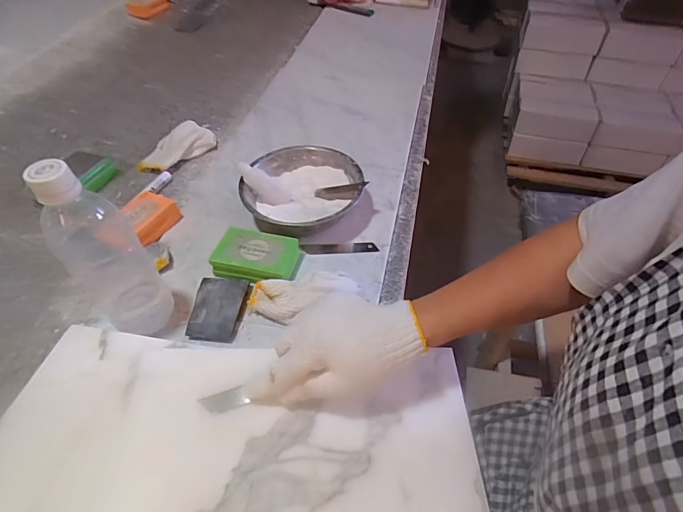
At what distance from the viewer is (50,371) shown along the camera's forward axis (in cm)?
43.4

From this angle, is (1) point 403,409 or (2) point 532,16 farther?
(2) point 532,16

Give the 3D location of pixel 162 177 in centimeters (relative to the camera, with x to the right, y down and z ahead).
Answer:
(-26.8, -11.9, 65.5)

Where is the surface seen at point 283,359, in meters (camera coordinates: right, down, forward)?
(-0.046, 0.087, 0.351)

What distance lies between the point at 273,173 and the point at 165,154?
7.71 inches

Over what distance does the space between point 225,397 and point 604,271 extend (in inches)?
13.06

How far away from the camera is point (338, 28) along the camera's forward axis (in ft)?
3.319

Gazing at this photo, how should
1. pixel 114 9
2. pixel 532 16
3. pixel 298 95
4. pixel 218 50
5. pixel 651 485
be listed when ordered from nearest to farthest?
pixel 651 485
pixel 298 95
pixel 218 50
pixel 114 9
pixel 532 16

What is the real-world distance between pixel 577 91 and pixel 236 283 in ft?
5.712

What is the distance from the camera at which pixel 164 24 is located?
41.26 inches

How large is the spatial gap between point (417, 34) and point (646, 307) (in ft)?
3.128

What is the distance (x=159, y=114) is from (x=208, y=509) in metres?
0.691

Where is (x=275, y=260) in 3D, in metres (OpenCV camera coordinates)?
(-0.076, 0.006, 0.505)

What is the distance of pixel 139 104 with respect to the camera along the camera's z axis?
81.2 centimetres

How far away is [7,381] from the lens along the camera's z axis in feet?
1.507

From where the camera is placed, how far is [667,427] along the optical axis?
168mm

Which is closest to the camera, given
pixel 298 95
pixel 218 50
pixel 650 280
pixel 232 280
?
pixel 650 280

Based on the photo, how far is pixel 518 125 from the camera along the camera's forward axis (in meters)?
1.615

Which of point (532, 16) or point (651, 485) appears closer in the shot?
point (651, 485)

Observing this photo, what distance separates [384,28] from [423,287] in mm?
830

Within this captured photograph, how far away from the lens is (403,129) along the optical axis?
0.734 meters

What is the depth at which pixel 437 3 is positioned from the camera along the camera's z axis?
3.630 ft

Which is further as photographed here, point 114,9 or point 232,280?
point 114,9
